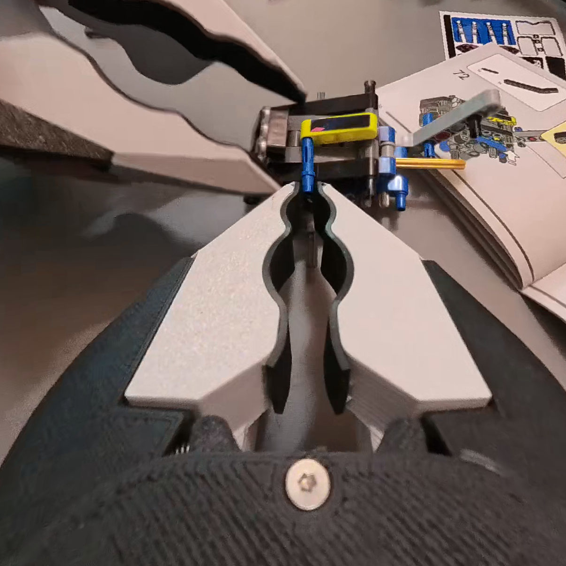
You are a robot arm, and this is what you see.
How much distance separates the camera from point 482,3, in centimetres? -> 22.8cm
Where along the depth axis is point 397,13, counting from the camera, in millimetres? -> 228mm
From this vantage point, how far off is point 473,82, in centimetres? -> 19.8cm
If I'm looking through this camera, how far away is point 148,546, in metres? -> 0.051m
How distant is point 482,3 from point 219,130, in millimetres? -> 208mm
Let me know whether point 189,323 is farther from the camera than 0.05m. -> yes
